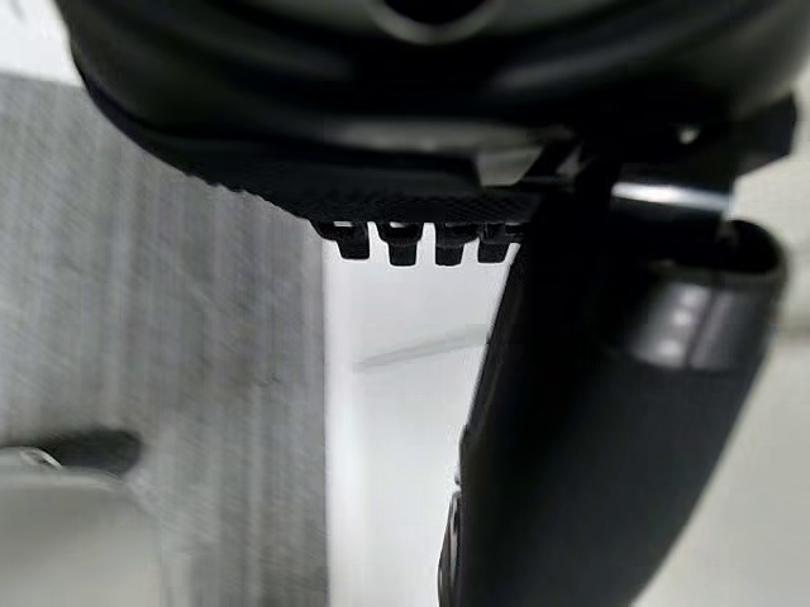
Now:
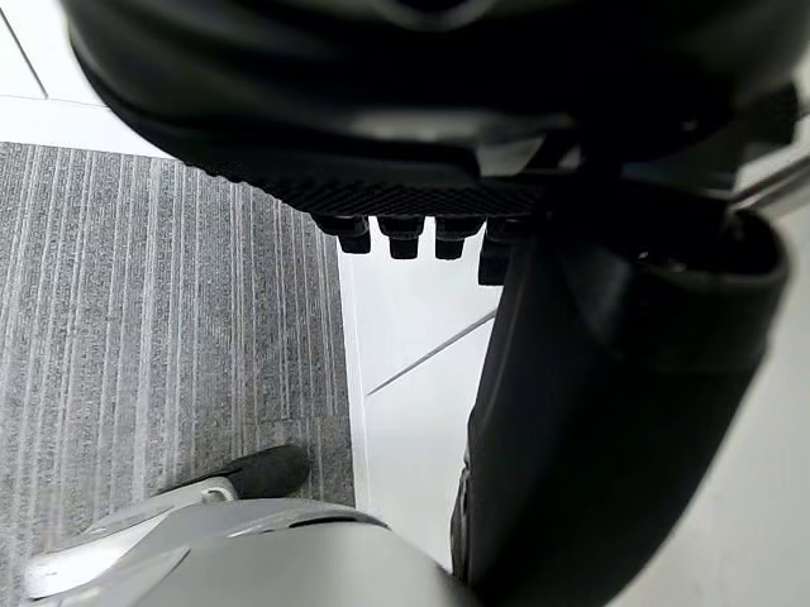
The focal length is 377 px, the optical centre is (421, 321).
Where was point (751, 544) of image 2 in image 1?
[728, 560]
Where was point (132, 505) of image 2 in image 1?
hidden
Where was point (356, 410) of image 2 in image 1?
[335, 380]
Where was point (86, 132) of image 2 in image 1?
[47, 54]
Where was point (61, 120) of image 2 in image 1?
[21, 39]
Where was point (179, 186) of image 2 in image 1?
hidden
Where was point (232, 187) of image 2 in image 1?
hidden
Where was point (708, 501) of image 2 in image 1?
[697, 523]
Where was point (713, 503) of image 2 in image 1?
[702, 526]
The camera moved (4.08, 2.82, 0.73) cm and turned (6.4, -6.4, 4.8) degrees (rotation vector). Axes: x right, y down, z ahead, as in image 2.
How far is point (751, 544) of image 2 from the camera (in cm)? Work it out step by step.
Same point in image 1: (728, 560)
Lens distortion: small
Corrected for the turn = (728, 560) rotated by (-6.4, 6.4, -4.8) degrees = (863, 622)
Parallax in x = 863 - 751 = 112 px
Pixels from centre = 863 - 421 = 442 px
Depth = (focal length × move right - pixels from centre × move ahead) / parallax = (377 × 4.08 - 442 × 0.73) / 112 = (1538.16 - 322.66) / 112 = 1215.5 / 112 = 10.9 cm
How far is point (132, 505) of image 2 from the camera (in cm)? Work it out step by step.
Same point in image 1: hidden, so can't triangulate
Depth by eye ≈ 46.4 cm
